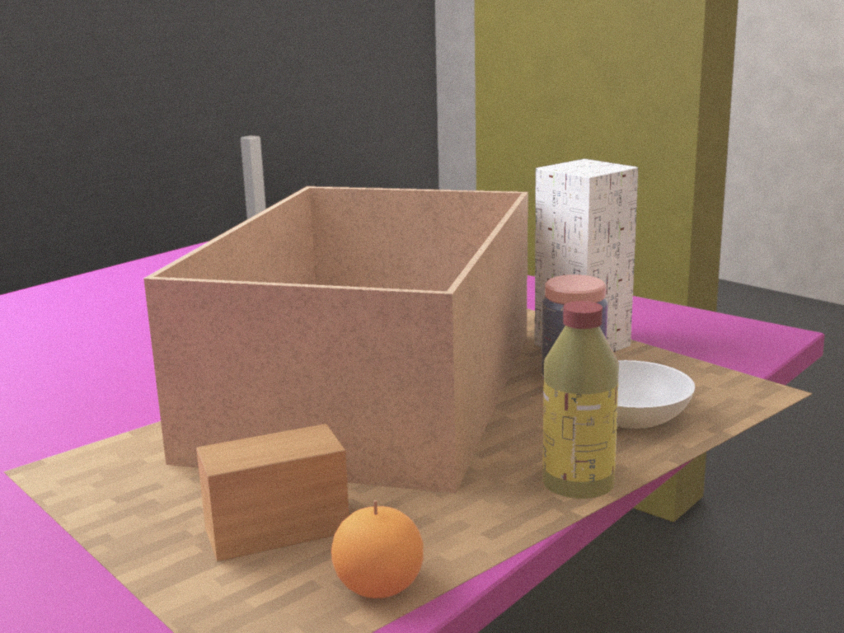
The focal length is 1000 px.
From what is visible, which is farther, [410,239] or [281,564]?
[410,239]

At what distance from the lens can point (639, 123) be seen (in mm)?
2086

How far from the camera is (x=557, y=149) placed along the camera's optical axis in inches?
87.89

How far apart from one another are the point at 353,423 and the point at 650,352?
423 millimetres

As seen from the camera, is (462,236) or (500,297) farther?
(462,236)

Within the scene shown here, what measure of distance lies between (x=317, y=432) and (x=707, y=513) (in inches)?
69.82

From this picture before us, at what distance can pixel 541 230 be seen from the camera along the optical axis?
42.62 inches

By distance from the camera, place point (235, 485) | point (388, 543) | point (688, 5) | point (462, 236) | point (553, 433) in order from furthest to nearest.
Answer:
1. point (688, 5)
2. point (462, 236)
3. point (553, 433)
4. point (235, 485)
5. point (388, 543)

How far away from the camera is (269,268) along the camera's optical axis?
106.0 cm

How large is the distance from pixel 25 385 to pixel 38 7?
2.94 meters

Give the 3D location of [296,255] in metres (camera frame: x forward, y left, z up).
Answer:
(1.134, 0.142, 0.070)

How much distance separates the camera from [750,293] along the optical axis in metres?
3.90

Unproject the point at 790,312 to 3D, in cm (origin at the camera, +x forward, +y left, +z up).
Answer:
(366.9, -134.9, 1.4)

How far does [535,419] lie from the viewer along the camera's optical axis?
943 millimetres

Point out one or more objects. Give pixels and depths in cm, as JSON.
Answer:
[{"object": "bottle", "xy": [580, 406], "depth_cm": 77.4}, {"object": "box", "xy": [588, 235], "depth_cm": 103.2}]

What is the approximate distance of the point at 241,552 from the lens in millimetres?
731

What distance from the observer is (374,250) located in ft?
3.83

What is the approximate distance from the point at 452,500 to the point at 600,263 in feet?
1.19
